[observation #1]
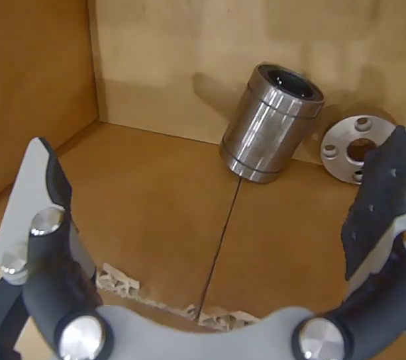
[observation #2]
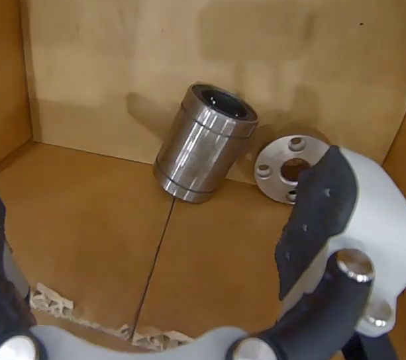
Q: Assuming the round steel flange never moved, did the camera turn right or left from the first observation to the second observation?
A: right
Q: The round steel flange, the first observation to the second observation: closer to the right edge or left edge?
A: left edge
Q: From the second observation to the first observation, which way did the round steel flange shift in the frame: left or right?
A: right
